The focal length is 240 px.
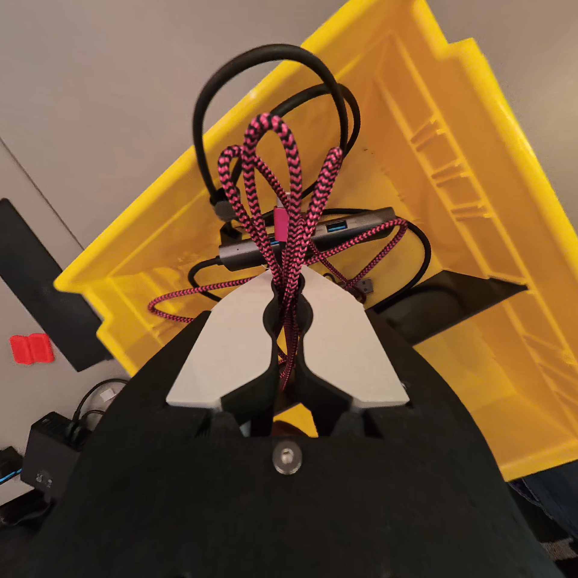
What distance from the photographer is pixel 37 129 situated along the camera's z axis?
0.218 m

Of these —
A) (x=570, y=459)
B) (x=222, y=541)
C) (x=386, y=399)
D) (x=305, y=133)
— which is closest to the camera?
(x=222, y=541)

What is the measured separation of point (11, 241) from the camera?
25.9 cm

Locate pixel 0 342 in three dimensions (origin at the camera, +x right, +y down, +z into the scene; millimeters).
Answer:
(-354, 66, 298)

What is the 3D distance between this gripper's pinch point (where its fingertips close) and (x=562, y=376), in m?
0.173

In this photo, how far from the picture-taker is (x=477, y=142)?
0.334ft

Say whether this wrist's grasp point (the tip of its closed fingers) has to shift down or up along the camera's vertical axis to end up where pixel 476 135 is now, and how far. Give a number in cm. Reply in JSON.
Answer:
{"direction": "up", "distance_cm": 5.3}

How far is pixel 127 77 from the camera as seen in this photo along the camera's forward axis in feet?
0.650

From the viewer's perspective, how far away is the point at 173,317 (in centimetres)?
16.7

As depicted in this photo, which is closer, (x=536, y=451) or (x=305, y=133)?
(x=305, y=133)

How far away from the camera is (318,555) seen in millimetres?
38

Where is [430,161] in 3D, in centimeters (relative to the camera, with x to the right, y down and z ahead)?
(7.9, -7.1, 13.5)

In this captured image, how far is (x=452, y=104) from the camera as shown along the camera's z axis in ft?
0.334

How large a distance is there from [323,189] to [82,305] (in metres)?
0.308

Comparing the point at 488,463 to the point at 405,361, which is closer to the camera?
the point at 488,463

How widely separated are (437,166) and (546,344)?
120 mm

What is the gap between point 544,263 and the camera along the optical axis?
0.109 metres

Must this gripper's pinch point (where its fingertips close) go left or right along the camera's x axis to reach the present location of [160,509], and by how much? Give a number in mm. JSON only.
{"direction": "left", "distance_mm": 22}

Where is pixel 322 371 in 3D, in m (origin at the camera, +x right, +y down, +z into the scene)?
(0.010, 0.024, 0.071)

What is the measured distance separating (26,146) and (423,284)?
374mm

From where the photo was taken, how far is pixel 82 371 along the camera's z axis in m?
0.294

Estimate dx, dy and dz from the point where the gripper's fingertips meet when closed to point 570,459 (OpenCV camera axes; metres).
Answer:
(0.197, 0.130, 0.027)

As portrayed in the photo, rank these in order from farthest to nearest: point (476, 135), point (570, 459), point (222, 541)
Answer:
point (570, 459) > point (476, 135) > point (222, 541)

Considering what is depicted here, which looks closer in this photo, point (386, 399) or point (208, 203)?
point (386, 399)

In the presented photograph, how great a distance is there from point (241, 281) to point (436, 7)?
22.3 centimetres

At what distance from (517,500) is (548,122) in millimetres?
509

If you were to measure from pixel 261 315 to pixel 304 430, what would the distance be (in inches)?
8.44
